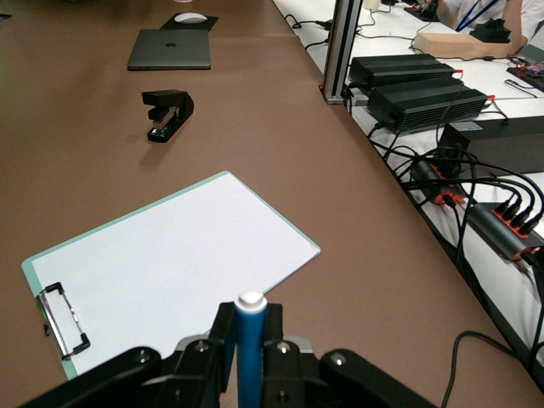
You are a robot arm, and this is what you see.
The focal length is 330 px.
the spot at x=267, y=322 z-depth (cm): 13.9
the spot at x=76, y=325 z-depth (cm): 34.3
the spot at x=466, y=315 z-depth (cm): 38.8
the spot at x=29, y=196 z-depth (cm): 48.5
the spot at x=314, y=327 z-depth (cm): 36.5
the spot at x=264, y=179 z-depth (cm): 55.0
